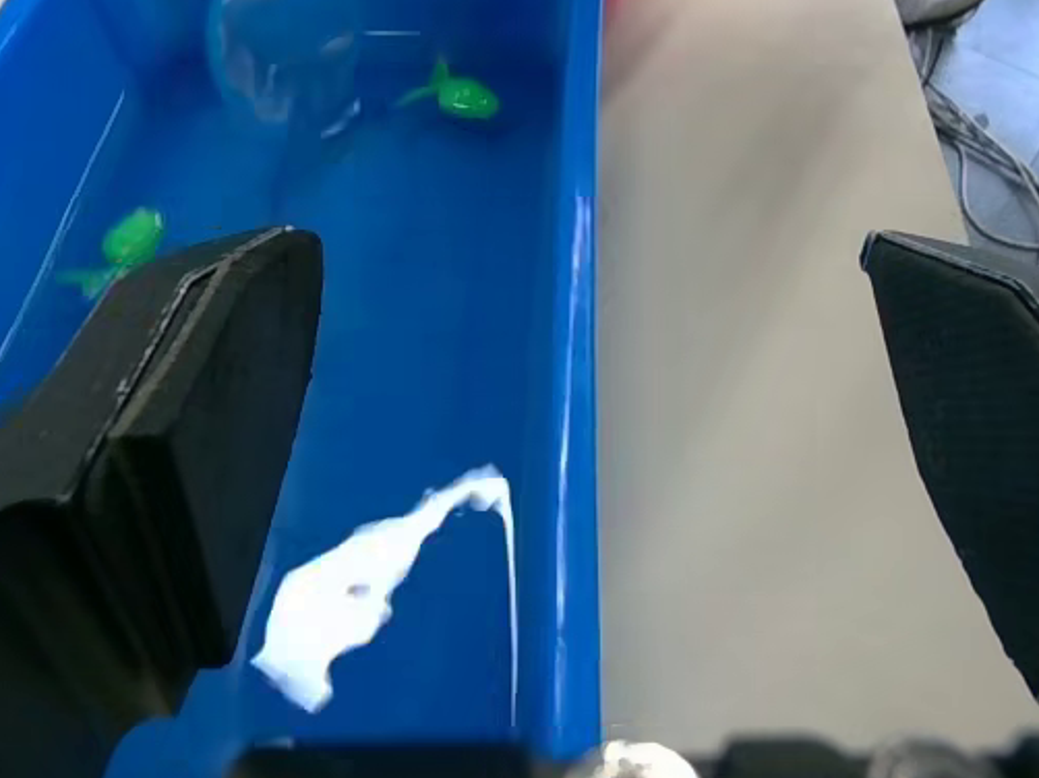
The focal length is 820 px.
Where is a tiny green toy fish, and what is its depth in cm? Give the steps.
Pixel: (131, 243)
Edge pixels: (79, 284), (162, 218)
Size in the image = sqrt((162 - 79)^2 + (284 - 218)^2) = 106 px
Actual size ≈ 3.3 cm
Distance = focal length * actual size / size in the image = 820 * 3.3 / 106 = 25.5 cm
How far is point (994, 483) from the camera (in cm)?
7.7
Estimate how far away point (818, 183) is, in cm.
32.9
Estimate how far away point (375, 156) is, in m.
0.303
